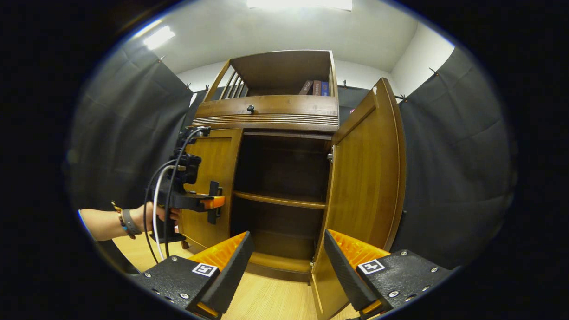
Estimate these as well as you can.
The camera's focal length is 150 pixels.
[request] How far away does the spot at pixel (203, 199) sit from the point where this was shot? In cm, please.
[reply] about 31.6 cm
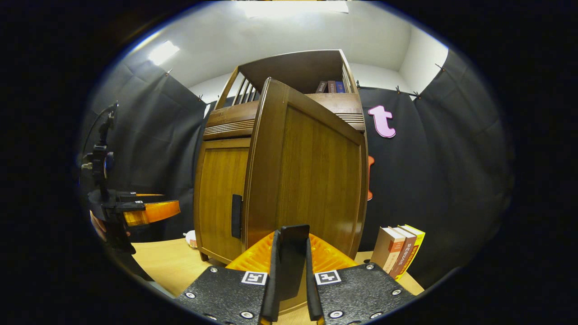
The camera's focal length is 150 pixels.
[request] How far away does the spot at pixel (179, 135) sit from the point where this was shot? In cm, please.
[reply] about 96.0 cm
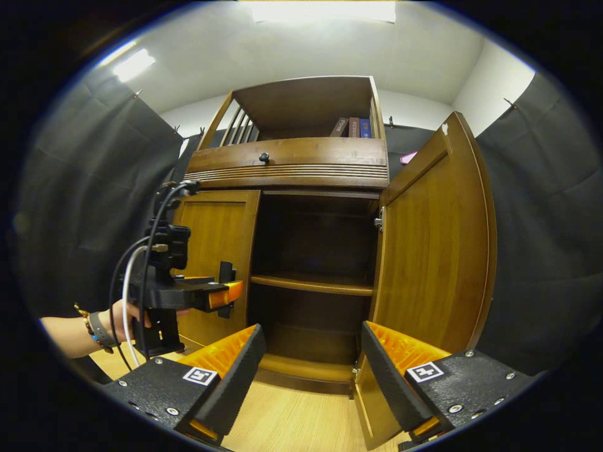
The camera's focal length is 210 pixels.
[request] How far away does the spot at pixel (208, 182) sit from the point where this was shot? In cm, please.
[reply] about 51.6 cm
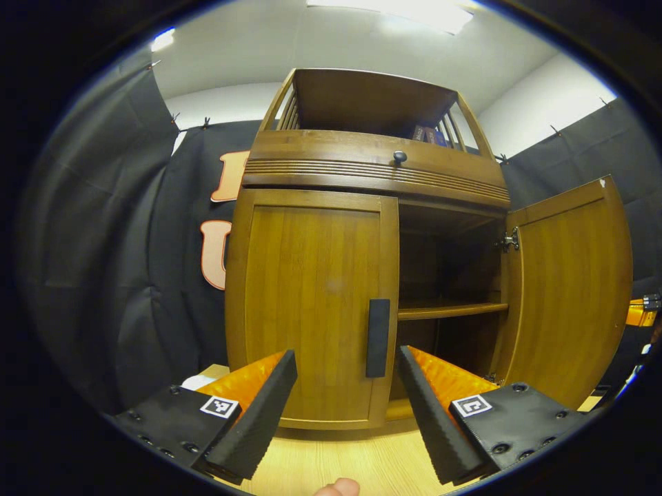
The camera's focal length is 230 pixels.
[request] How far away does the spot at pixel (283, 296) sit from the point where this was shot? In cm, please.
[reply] about 30.5 cm
